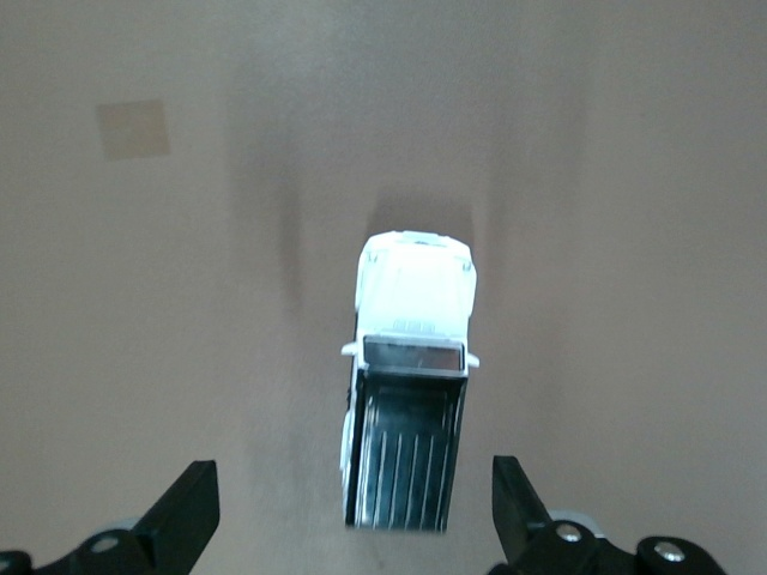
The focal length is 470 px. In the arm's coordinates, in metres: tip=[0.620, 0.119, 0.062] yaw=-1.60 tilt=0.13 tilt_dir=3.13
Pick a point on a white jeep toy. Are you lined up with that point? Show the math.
White jeep toy: pixel (406, 395)
Going straight down, the gripper lands at: (360, 443)
Offset right in the picture ≈ 0.018 m
Offset up in the picture ≈ 0.019 m
Picture right, in the arm's axes = (cos(yaw), sin(yaw)) = (cos(-1.60), sin(-1.60)) = (-0.029, -1.000)
Picture up, in the arm's axes = (-sin(yaw), cos(yaw)) = (1.000, -0.029)
Move = offset right × picture right + offset up × picture up = 0.018 × (-0.029, -1.000) + 0.019 × (1.000, -0.029) = (0.018, -0.019) m
Goal = tip + move = (0.620, 0.119) + (0.018, -0.019) = (0.638, 0.100) m
Length of the move = √(0.018² + (-0.019)²) = 0.026 m
Lined up (within 0.02 m)? 0.026 ≥ 0.02, so no
